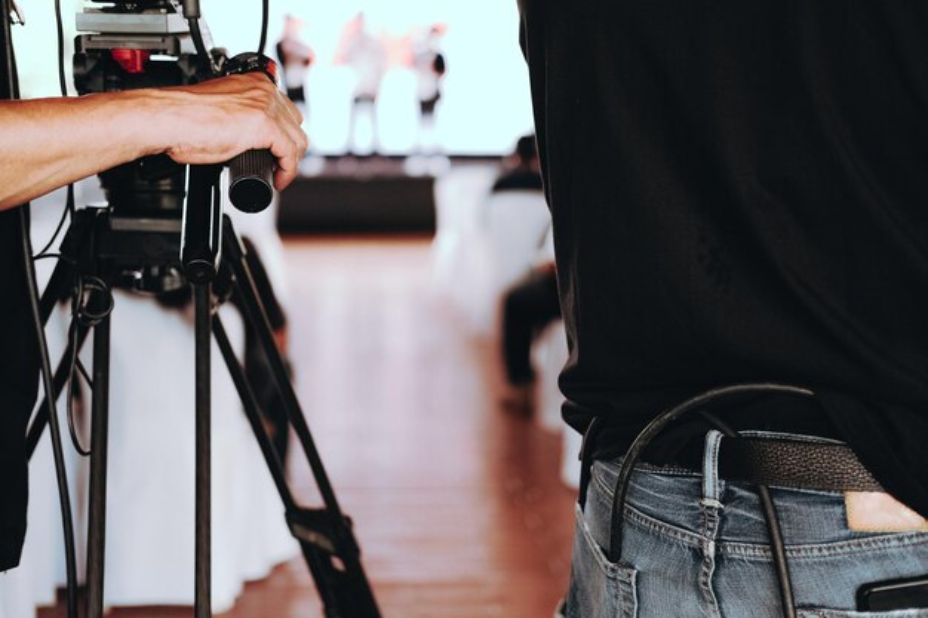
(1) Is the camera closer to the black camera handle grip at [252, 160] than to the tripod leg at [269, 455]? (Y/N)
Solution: Y.
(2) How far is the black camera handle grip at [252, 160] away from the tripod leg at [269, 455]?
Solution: 0.46 m.
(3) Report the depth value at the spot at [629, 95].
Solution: 1.26 m.
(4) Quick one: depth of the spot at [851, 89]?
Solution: 1.22 m.
